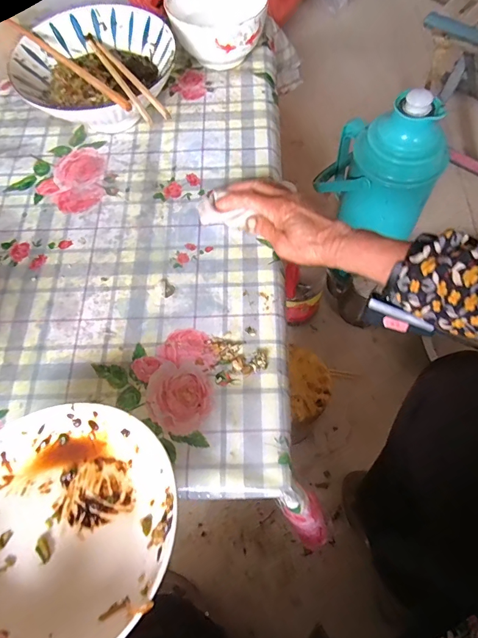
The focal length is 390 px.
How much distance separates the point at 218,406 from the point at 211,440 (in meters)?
0.031

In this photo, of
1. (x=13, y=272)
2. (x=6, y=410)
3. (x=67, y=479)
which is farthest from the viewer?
(x=13, y=272)

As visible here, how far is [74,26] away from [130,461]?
1.777ft

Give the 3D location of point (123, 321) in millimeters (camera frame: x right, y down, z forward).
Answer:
(-117, 4, 404)

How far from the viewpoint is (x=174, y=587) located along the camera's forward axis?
607 millimetres

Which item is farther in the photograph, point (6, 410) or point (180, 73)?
point (180, 73)

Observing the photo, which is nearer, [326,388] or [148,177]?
[148,177]

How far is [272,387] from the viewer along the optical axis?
1.176 feet

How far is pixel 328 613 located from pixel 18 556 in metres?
0.540

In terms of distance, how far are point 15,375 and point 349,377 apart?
0.582 metres

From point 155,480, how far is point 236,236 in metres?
0.270

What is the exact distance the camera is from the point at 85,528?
27.5 centimetres

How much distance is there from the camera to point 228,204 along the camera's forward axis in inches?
16.66

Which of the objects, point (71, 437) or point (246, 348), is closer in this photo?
point (71, 437)

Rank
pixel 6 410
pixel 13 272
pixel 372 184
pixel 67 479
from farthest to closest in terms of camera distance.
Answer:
pixel 372 184 → pixel 13 272 → pixel 6 410 → pixel 67 479

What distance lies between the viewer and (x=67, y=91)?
1.548 ft

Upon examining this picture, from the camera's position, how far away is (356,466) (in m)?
0.694

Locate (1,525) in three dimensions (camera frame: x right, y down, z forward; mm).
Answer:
(-174, 153, 284)

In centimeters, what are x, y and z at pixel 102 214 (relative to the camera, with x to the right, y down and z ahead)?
(-15.7, -11.8, 46.8)

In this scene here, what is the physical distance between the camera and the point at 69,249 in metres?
0.448

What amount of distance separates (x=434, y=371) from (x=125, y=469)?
1.168ft

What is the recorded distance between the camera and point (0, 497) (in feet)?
0.970

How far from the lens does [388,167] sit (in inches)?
25.06
